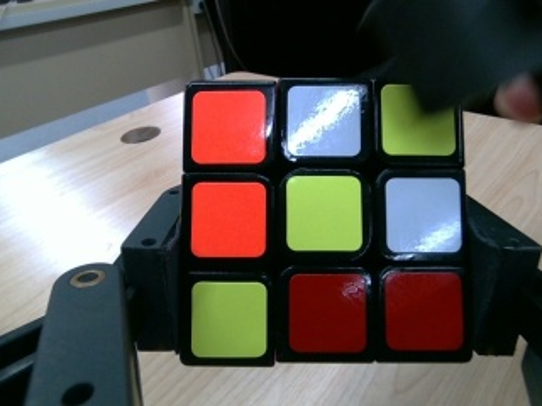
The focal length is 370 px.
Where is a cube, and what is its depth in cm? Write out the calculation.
Pixel: (324, 229)
Edge pixels: (324, 176), (324, 251)
Apparent size = 251 - 176 = 75 px
Actual size ≈ 1.5 cm
Depth = focal length * actual size / apparent size = 370 * 1.5 / 75 = 7.4 cm
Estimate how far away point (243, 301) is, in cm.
7.6
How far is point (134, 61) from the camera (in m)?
1.63
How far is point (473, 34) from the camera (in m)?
0.06
